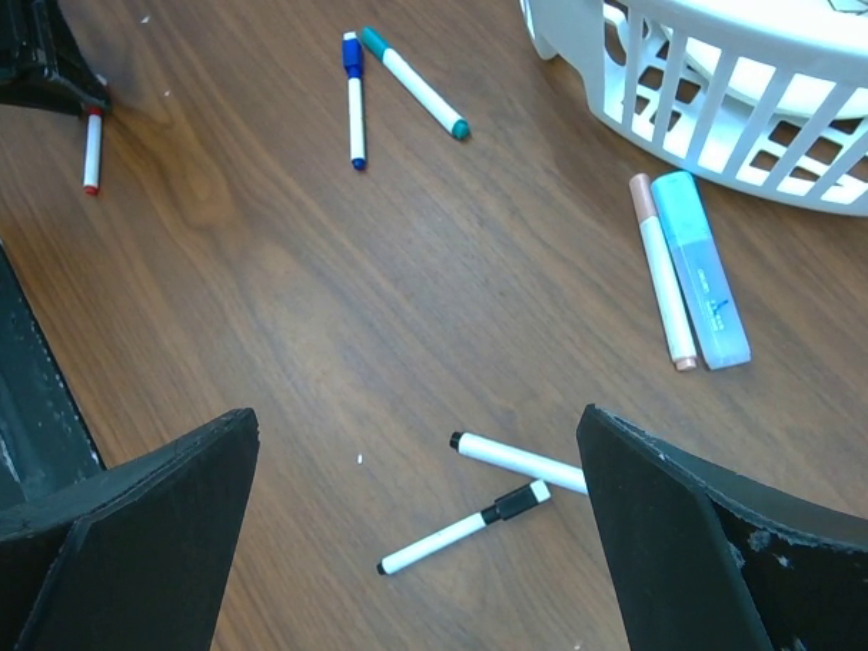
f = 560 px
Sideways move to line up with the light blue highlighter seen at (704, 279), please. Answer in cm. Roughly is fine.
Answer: For the light blue highlighter seen at (704, 279): 16 centimetres to the right.
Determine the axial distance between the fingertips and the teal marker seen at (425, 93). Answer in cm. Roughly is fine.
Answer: Around 31 centimetres forward.
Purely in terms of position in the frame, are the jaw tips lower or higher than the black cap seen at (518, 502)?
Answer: The jaw tips are higher in the frame.
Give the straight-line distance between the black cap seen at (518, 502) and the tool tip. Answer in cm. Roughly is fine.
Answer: 19 centimetres from the fingertips.
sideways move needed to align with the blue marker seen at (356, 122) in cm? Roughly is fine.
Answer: 5 centimetres to the left.
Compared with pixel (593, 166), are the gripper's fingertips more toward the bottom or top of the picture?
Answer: The gripper's fingertips are nearer the bottom of the picture than pixel (593, 166).
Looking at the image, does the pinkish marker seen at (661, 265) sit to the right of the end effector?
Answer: yes
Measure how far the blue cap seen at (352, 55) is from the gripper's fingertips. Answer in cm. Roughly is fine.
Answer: Close to 36 centimetres.
